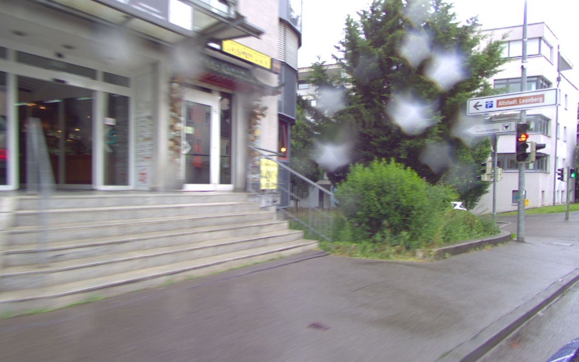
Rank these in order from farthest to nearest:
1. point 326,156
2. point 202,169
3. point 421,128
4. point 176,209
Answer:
1. point 326,156
2. point 421,128
3. point 202,169
4. point 176,209

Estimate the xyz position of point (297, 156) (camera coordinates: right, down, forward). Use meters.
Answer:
(0.62, -2.07, 31.88)

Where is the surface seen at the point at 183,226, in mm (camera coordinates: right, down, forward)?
(-1706, 700, 5631)

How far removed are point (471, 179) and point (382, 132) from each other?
15.3 metres

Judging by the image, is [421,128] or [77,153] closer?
[77,153]

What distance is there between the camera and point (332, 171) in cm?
1739

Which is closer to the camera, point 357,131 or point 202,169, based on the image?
point 202,169

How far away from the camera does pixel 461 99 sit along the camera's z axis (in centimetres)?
1237

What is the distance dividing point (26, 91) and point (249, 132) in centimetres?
641

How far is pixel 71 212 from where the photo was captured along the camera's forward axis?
4.59m

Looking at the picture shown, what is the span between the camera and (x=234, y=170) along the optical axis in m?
9.58

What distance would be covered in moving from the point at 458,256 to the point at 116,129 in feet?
27.9

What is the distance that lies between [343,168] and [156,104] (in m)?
9.30

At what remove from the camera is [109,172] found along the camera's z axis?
9.02 metres

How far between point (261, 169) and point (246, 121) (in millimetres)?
2074

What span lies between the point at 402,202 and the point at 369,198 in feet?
2.32

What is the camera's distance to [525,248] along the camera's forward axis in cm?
943

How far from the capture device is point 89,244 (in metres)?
4.24

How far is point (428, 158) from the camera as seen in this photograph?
14193 millimetres

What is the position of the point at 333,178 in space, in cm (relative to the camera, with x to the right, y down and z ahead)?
(195, -10, 1632)

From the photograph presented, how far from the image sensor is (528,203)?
29900 millimetres

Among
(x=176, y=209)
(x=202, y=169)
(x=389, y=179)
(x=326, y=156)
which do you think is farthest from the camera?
(x=326, y=156)

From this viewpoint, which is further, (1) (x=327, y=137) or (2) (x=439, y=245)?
(1) (x=327, y=137)
